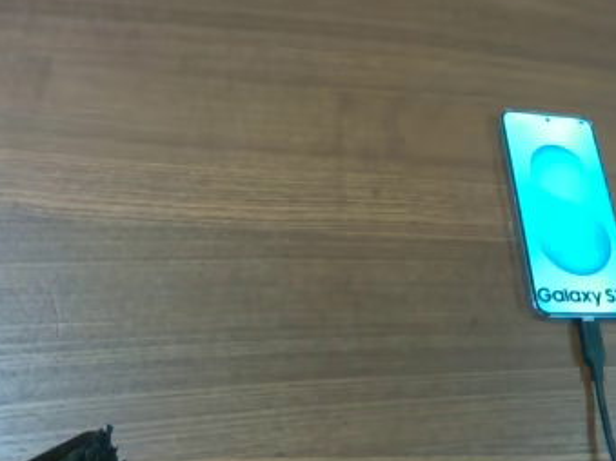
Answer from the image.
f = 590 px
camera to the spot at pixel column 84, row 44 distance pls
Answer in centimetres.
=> 37.3 centimetres, roughly.
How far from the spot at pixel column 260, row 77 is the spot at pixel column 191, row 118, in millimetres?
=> Roughly 53 millimetres.
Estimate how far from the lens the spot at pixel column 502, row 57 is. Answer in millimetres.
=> Depth: 418 millimetres.
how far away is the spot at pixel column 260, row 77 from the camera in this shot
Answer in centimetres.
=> 37.9 centimetres.
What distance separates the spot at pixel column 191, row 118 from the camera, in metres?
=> Around 0.357 metres.
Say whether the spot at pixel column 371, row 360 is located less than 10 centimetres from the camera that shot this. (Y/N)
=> N
